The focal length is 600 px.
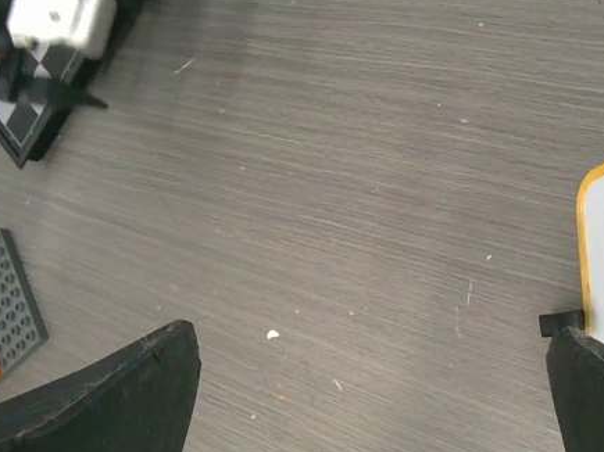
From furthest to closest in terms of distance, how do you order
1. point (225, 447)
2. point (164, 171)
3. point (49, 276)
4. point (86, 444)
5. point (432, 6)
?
point (49, 276) → point (164, 171) → point (225, 447) → point (432, 6) → point (86, 444)

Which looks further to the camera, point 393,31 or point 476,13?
point 393,31

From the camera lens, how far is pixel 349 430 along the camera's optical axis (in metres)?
0.403

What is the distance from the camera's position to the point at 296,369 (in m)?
0.432

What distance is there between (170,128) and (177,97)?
0.026 m

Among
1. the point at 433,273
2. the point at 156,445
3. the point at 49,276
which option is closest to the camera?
the point at 156,445

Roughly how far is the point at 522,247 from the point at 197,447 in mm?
294

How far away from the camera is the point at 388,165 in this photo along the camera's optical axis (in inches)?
16.27

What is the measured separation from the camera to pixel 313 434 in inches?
16.45

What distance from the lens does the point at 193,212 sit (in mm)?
505

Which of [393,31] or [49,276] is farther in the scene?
[49,276]

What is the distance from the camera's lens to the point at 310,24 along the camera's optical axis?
18.30 inches

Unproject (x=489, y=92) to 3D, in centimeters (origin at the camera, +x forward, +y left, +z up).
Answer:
(38.0, -12.1, 8.6)

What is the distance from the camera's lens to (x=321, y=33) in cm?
45.8

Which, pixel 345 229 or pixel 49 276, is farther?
pixel 49 276

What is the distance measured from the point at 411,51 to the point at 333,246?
0.145 meters

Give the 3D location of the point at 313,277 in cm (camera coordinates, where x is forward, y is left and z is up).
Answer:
(43.5, -0.9, -3.8)

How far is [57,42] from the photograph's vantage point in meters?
0.384

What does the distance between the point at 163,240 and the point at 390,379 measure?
23.3cm

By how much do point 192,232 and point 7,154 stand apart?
0.231 metres

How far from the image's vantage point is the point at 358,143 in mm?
428

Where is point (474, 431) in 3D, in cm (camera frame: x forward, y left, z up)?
(35.5, -10.7, -12.8)

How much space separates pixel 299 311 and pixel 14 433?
35.6cm
